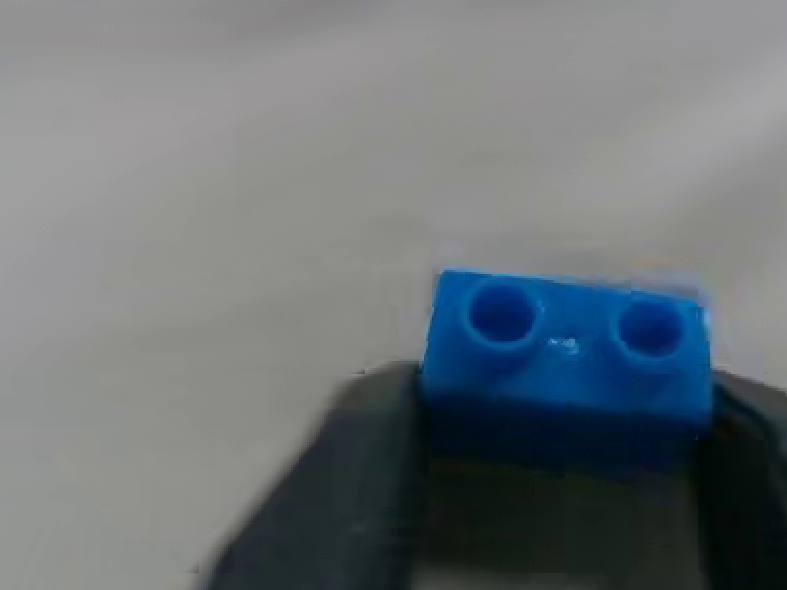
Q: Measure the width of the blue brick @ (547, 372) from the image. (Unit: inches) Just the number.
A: 0.9
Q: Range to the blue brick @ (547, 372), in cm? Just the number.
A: 9.1
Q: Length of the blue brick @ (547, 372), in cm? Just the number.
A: 3.2
